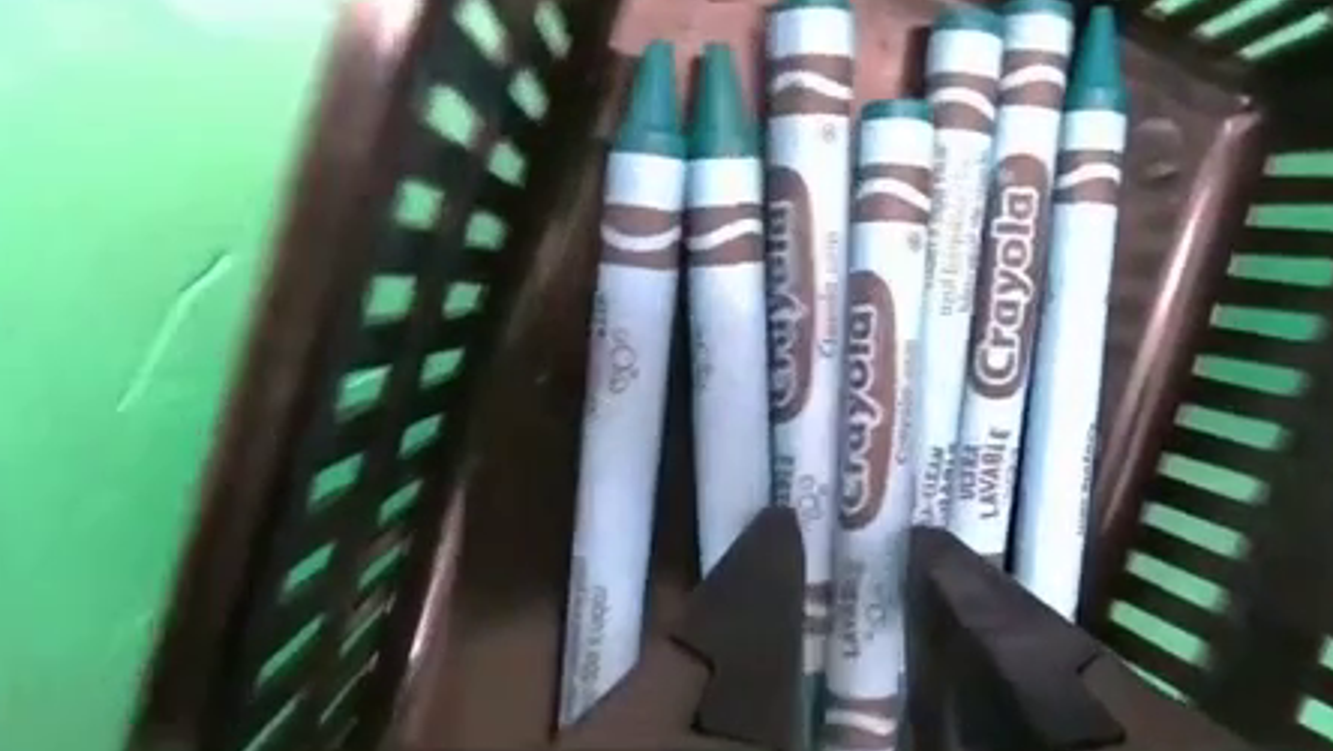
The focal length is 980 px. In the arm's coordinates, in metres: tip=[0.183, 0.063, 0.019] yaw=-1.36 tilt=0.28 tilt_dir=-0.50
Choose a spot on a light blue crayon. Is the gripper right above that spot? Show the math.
Light blue crayon: at (842, 734)
Going straight down, the gripper lands at: (825, 537)
Gap right in the picture ≈ -0.002 m
Gap up in the picture ≈ -0.018 m
Picture right, in the arm's axes = (cos(yaw), sin(yaw)) = (cos(-1.36), sin(-1.36)) = (0.209, -0.978)
Picture up, in the arm's axes = (-sin(yaw), cos(yaw)) = (0.978, 0.209)
Move = gap right × picture right + gap up × picture up = -0.002 × (0.209, -0.978) + (-0.018) × (0.978, 0.209) = (-0.018, -0.002) m
Goal = tip + move = (0.183, 0.063) + (-0.018, -0.002) = (0.165, 0.061) m
Length of the move = √((-0.018)² + (-0.002)²) = 0.018 m
Lined up (within 0.02 m)? 0.018 < 0.02, so yes
